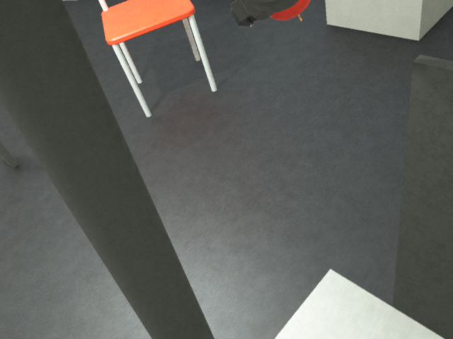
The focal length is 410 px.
Q: Range to point (158, 263)? Use cm.
A: 26
Q: Can you tell me which is farther away, point (450, 117) or point (383, 240)?
A: point (383, 240)
Q: What is the depth value of point (242, 109)? Use cm.
A: 203
Q: how much further back is point (128, 135) compared to point (349, 188)
Use cm.
A: 58
Q: Range to point (23, 152)? Use cm.
A: 225
